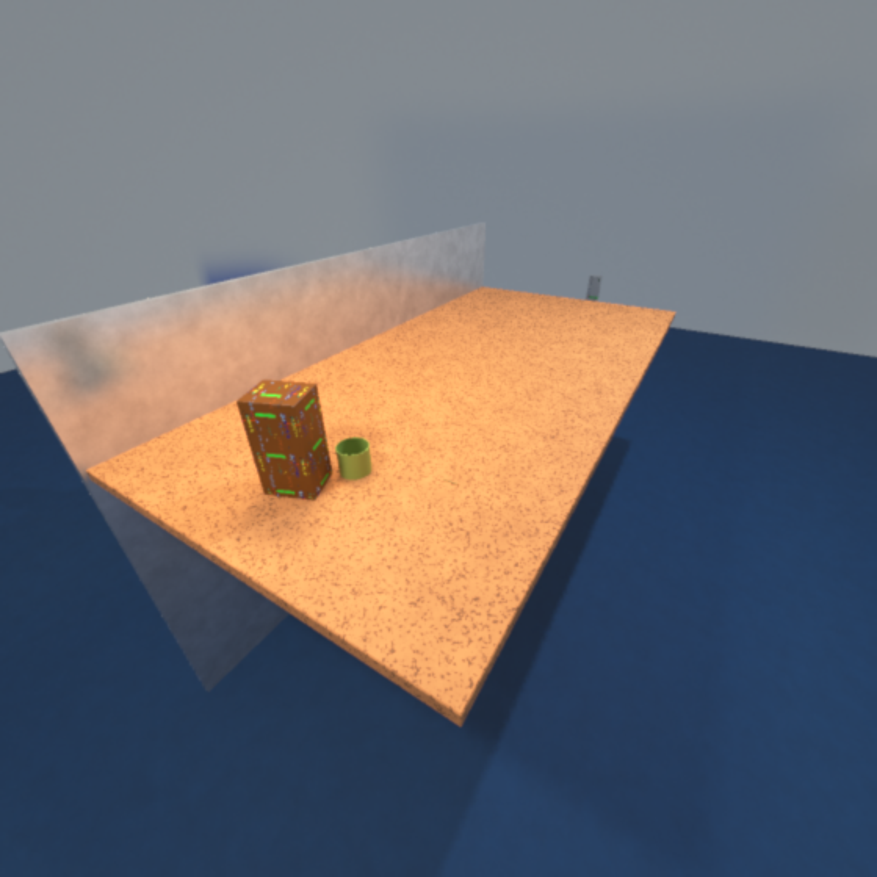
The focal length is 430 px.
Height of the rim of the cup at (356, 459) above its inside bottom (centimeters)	5.6
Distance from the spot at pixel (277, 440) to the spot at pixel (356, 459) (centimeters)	16.1
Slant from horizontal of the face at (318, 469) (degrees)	90
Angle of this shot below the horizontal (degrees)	33
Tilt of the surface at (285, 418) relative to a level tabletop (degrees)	90
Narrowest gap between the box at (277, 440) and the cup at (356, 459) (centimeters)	1.3
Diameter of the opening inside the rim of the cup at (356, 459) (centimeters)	6.8
